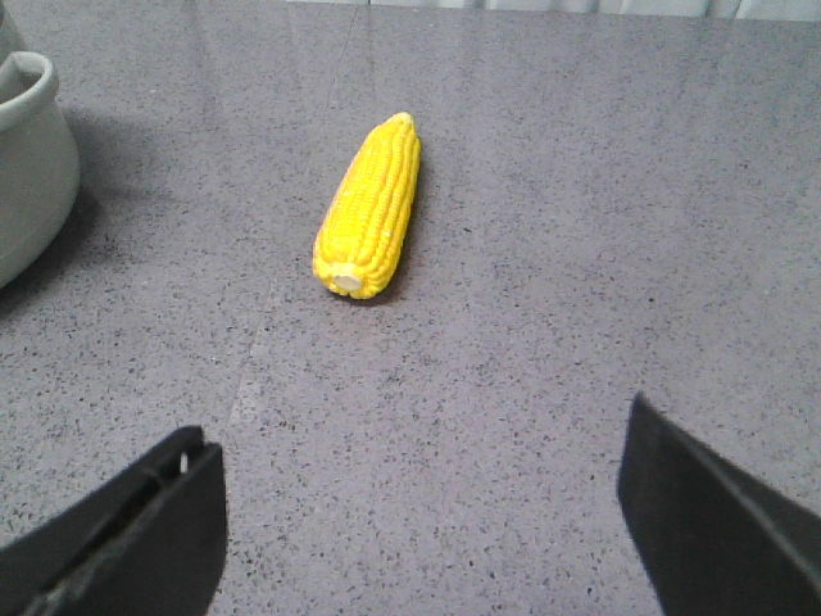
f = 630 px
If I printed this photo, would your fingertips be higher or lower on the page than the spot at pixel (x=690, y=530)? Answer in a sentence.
In the photo, the fingertips appear higher than the spot at pixel (x=690, y=530).
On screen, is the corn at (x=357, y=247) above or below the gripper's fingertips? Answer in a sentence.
In the picture, the corn at (x=357, y=247) is above the gripper's fingertips.
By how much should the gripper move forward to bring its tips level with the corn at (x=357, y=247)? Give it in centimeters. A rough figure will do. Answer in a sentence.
The approach depth from the fingertips to the corn at (x=357, y=247) is about 25cm.
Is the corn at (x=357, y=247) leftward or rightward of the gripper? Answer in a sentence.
The lateral correction needed for the corn at (x=357, y=247) is to the left.
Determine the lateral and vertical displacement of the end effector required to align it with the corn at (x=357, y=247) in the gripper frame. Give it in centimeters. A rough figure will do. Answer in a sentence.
The sideways and vertical offset from the gripper's axis to the corn at (x=357, y=247) is 3cm left and 3cm down.
